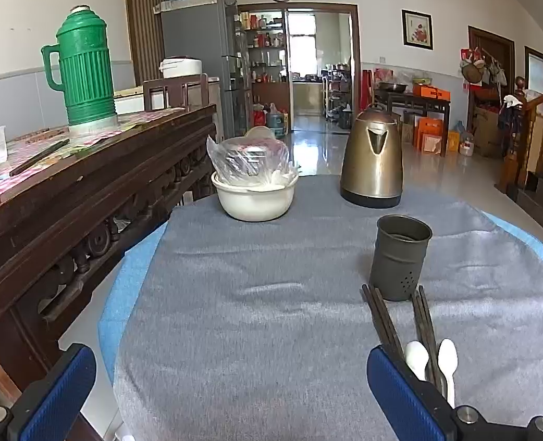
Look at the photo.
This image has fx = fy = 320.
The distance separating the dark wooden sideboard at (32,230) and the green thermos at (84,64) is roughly 46 cm.
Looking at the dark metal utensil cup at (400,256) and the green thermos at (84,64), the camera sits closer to the dark metal utensil cup.
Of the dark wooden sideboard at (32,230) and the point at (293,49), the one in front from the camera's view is the dark wooden sideboard at (32,230).
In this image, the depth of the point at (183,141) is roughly 80 cm.
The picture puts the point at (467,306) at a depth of 40 cm.
